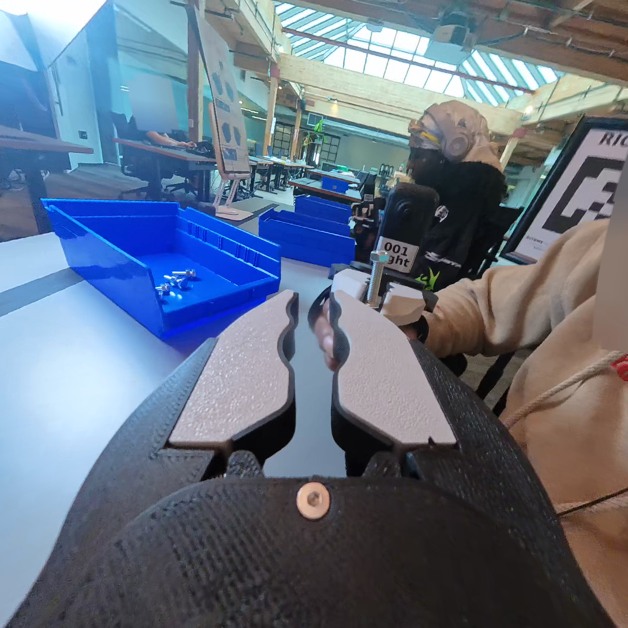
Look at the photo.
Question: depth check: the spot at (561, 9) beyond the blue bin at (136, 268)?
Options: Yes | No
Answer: Yes

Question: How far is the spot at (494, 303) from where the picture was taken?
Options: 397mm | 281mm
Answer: 397mm

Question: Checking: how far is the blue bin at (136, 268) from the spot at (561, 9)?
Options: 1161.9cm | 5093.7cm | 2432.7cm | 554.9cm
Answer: 554.9cm

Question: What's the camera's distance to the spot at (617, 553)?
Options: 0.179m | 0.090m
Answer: 0.179m

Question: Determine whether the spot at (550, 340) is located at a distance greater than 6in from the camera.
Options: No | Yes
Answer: Yes

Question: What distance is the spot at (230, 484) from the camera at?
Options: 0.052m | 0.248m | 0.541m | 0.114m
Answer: 0.052m

